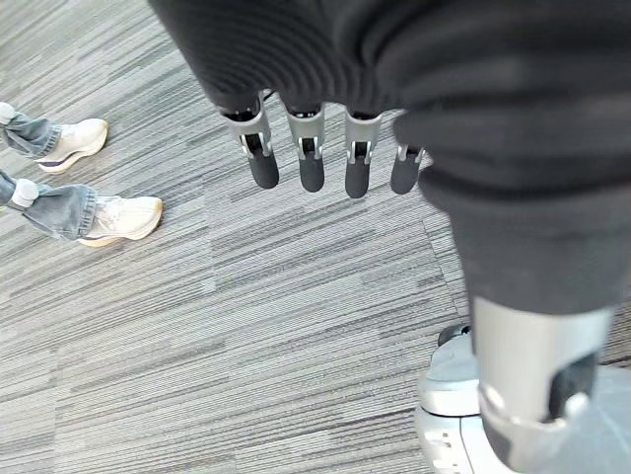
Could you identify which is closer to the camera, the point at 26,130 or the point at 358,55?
the point at 358,55

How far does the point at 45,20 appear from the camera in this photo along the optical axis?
105.7 centimetres

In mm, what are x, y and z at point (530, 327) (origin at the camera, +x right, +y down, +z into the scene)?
(42, 14, 62)

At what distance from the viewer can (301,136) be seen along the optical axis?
0.508 ft

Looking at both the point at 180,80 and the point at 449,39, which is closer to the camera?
the point at 449,39

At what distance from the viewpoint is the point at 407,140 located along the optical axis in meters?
0.067

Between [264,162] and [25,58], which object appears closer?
[264,162]

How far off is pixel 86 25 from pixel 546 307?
4.642ft

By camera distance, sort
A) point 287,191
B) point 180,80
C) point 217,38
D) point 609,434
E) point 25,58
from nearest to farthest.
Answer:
point 217,38 → point 609,434 → point 287,191 → point 180,80 → point 25,58

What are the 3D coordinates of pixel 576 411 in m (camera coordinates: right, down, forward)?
(0.059, 0.036, 0.071)

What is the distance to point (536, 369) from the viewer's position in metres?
0.067

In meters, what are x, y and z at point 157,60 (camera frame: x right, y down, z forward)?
(-0.442, -0.520, 0.827)

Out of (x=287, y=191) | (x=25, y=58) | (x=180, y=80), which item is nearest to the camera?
(x=287, y=191)

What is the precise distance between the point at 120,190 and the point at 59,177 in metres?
0.240

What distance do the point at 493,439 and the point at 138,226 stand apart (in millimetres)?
737

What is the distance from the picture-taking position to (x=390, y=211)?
0.531m

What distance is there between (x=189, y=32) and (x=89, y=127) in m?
0.962

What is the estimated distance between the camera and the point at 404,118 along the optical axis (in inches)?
2.57

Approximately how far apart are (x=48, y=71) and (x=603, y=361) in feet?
5.067

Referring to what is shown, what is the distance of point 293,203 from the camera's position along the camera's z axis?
59.3cm

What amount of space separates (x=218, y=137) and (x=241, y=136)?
641mm

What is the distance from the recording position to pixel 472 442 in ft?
0.610

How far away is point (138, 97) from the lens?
81.7 centimetres
